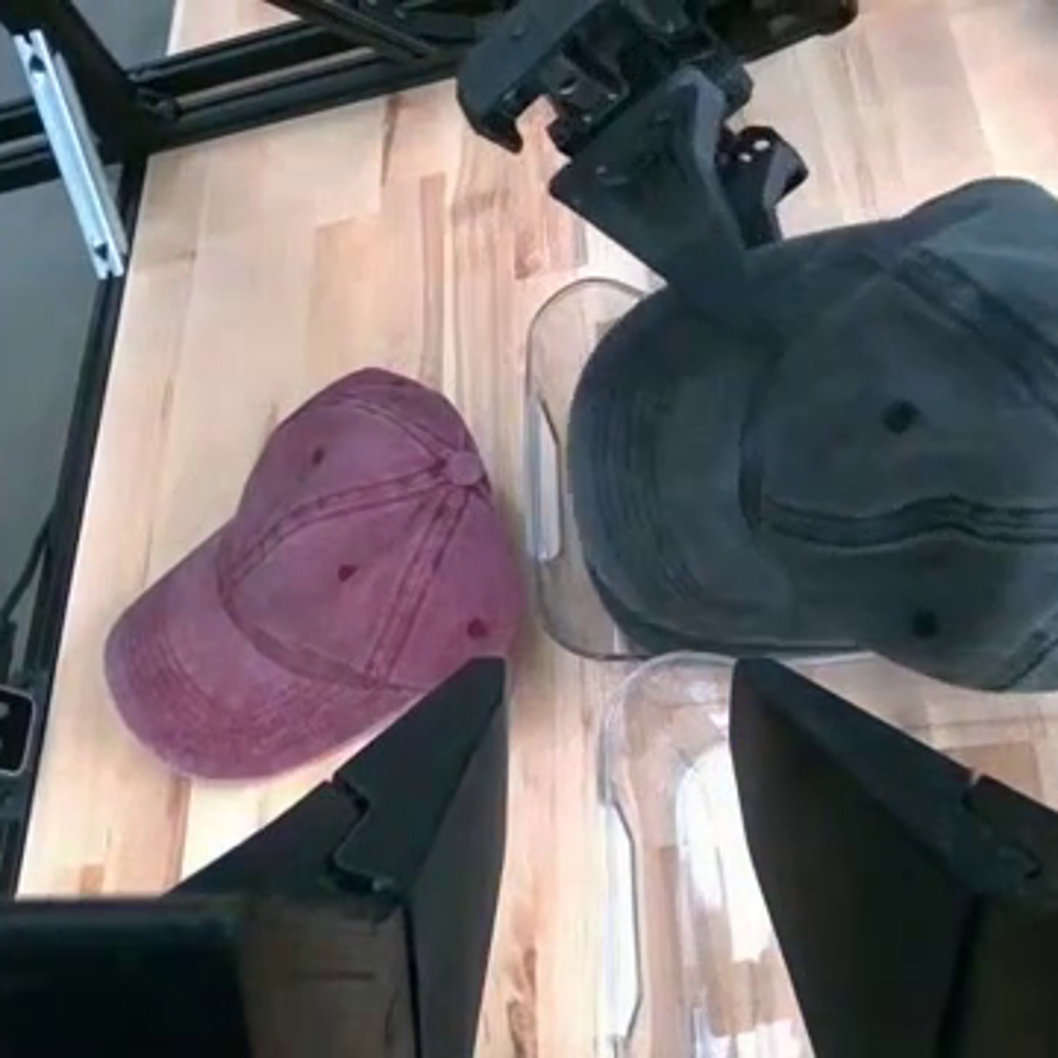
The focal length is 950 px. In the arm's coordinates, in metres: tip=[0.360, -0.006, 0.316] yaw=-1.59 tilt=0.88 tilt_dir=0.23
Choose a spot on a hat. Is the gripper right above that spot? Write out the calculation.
Hat: pixel (345, 592)
Going straight down, the gripper lands at: (793, 938)
Gap right in the image ≈ -0.173 m
Gap up in the image ≈ 0.137 m
Image right, in the arm's axes = (cos(yaw), sin(yaw)) = (cos(-1.59), sin(-1.59)) = (-0.019, -1.000)
Image up, in the arm's axes = (-sin(yaw), cos(yaw)) = (1.000, -0.019)
Move = gap right * image right + gap up * image up = -0.173 * (-0.019, -1.000) + 0.137 * (1.000, -0.019) = (0.140, 0.170) m
Target = tip + move = (0.360, -0.006) + (0.140, 0.170) = (0.500, 0.164) m
Distance to move = sqrt(0.140^2 + 0.170^2) = 0.220 m
Lined up (within 0.02 m)? 0.220 >= 0.02, so no
